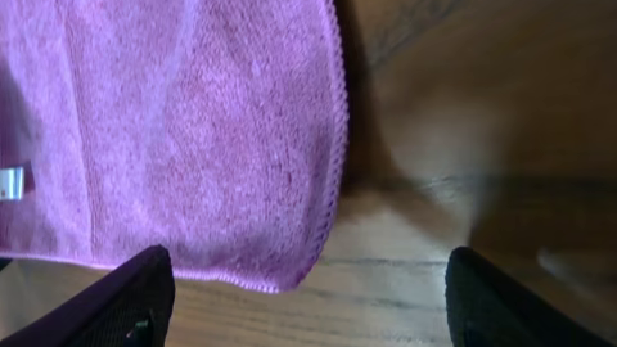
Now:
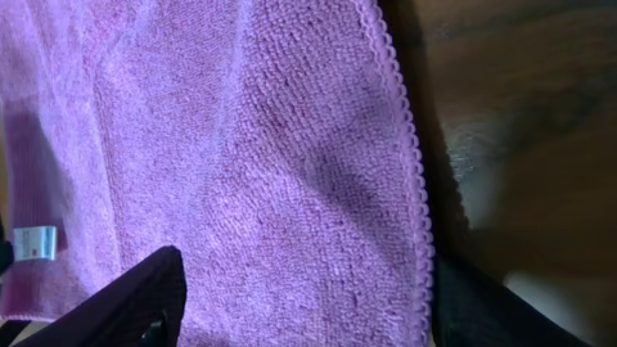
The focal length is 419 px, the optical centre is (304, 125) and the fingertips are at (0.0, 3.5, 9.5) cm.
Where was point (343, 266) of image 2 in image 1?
[281, 151]
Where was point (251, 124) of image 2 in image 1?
[206, 28]
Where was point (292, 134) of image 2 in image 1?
[241, 38]
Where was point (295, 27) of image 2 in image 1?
out of view
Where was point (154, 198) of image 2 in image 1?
[121, 123]
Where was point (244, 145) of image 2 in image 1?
[201, 50]
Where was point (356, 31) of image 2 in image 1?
out of view
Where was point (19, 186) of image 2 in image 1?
out of view
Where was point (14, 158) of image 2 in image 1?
out of view
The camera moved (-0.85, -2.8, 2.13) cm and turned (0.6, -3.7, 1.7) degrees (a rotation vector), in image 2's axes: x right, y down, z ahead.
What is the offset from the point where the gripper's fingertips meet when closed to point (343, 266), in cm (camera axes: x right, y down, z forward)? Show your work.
Match in image 1: (281, 151)
Lens distortion: small
With the camera's turn undone = (281, 151) rotated by (-0.6, 3.7, -1.7) degrees = (309, 156)
Shift in y = 156 - 266 = -110 px
Pixels from centre = 156 - 125 = 31 px
Depth = (focal length * move down - pixels from centre * move ahead) / shift = (419 * (-2.8) - 31 * 2.13) / (-110) = (-1173.2 - 66.03) / (-110) = -1239.23 / (-110) = 11.3 cm
Right of the camera = (x - centre x) * depth / focal length = (343 - 304) * 11.3 / 419 = 1.1 cm
Down from the camera = (y - centre y) * depth / focal length = (266 - 125) * 11.3 / 419 = 3.8 cm
Offset = (right, down, depth) - fingertips = (1.1, 3.8, 11.3) - (0.0, 3.5, 9.5) = (1.1, 0.3, 1.8) cm
Between the fingers? no
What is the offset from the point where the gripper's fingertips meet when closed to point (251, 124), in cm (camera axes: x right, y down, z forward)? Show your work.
Match in image 1: (206, 28)
Lens distortion: small
With the camera's turn undone = (206, 28) rotated by (-0.6, 3.7, -1.7) degrees = (232, 36)
Shift in y = 36 - 124 = -88 px
Pixels from centre = 36 - 125 = -89 px
Depth = (focal length * move down - pixels from centre * move ahead) / shift = (419 * (-2.8) - (-89) * 2.13) / (-88) = (-1173.2 - (-189.57)) / (-88) = -983.63 / (-88) = 11.2 cm
Right of the camera = (x - centre x) * depth / focal length = (251 - 304) * 11.2 / 419 = -1.4 cm
Down from the camera = (y - centre y) * depth / focal length = (124 - 125) * 11.2 / 419 = 0.0 cm
Offset = (right, down, depth) - fingertips = (-1.4, 0.0, 11.2) - (0.0, 3.5, 9.5) = (-1.4, -3.5, 1.7) cm
Between the fingers? no
